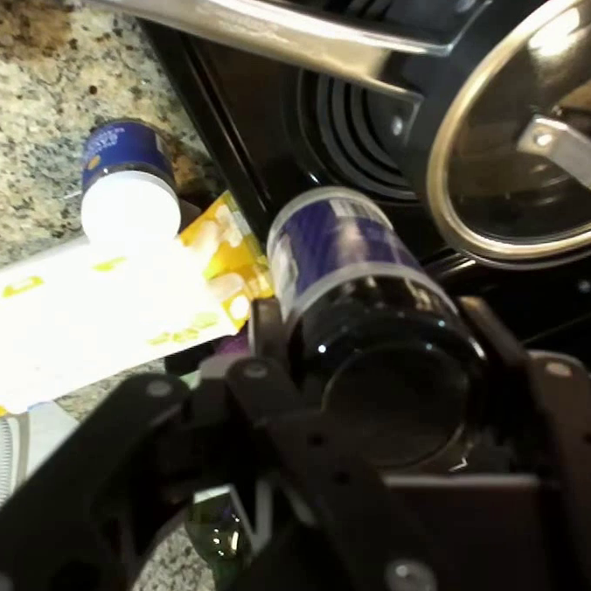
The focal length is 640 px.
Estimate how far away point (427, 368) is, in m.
0.140
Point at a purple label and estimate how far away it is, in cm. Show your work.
Position in the image: (124, 146)
Edges: (83, 156), (164, 152)
Apparent size = √((164 - 83)² + (156 - 152)²) = 81 px
True size ≈ 5.7 cm
Distance = focal length · true size / apparent size = 640 · 5.7 / 81 = 45.0 cm
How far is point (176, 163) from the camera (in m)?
0.505
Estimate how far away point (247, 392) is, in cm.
11.8
